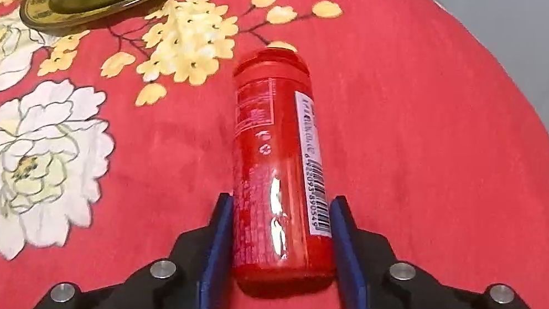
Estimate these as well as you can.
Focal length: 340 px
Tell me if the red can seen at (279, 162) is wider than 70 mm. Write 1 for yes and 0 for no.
0
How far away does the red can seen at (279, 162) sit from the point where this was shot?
About 4.5 in
